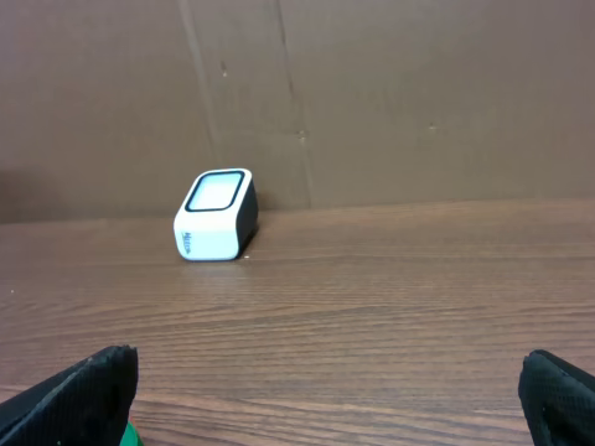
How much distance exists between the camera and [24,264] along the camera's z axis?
2.108ft

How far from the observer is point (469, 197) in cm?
58.3

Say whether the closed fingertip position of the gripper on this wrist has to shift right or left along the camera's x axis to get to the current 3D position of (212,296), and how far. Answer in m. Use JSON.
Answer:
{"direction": "left", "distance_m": 0.104}

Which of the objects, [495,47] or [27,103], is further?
[27,103]

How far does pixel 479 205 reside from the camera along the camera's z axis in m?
0.57

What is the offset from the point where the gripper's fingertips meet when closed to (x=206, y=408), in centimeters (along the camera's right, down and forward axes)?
(-8.0, 11.4, 23.3)

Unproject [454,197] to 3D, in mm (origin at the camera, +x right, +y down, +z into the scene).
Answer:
(237, -38, 589)

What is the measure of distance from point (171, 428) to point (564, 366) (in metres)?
0.31

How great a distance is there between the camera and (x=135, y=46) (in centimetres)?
62.0

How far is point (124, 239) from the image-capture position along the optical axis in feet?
2.20

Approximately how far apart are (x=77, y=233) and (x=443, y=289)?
0.62 metres

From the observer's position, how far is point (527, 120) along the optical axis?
1.692ft

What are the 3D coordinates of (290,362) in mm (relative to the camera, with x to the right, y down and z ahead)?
(-5, 122, 355)

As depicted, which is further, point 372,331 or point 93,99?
point 93,99

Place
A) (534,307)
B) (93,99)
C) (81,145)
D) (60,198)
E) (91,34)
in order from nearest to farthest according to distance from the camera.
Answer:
1. (534,307)
2. (91,34)
3. (93,99)
4. (81,145)
5. (60,198)

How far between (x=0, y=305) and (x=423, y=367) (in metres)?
0.52

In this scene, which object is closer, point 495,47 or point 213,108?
point 495,47

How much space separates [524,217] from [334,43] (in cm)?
34.7

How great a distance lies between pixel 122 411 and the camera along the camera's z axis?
0.09m

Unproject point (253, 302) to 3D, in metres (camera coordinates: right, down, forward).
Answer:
(-0.047, 0.088, 0.447)

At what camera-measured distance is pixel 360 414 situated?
0.29 m

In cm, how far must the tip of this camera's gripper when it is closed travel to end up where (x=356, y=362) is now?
26.3

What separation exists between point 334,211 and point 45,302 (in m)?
0.40

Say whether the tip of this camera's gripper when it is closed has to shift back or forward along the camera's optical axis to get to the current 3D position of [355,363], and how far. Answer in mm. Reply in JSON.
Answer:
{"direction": "forward", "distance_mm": 244}

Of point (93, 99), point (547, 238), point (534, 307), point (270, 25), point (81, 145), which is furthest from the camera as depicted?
point (81, 145)

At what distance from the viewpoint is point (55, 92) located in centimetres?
69.2

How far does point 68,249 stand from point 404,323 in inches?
21.80
